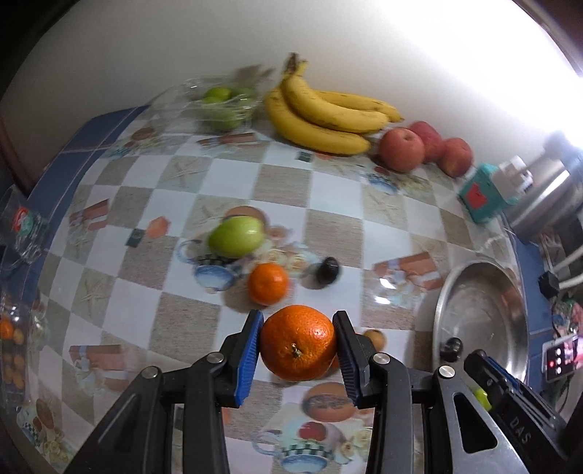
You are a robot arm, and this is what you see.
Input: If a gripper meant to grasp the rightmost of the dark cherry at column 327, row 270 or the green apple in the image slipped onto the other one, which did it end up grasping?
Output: The green apple.
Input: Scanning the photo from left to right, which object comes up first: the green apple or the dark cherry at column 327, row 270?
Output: The green apple.
